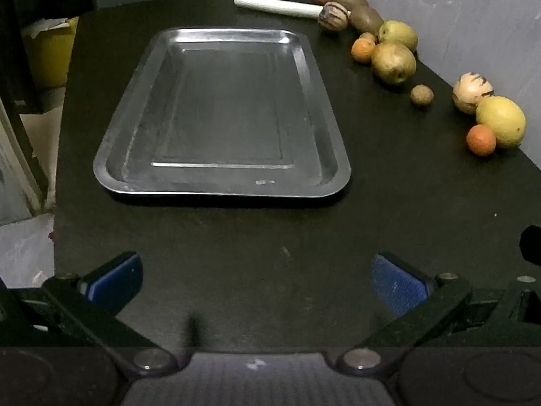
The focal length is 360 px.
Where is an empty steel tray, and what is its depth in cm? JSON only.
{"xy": [222, 113], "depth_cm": 35.4}
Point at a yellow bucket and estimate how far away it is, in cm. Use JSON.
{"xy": [53, 53], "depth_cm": 151.0}
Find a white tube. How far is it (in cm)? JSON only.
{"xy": [276, 6], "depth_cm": 54.7}
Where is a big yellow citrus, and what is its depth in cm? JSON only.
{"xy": [500, 122], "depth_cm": 31.3}
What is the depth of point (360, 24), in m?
0.485
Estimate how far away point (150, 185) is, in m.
0.268
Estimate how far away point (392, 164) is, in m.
0.314
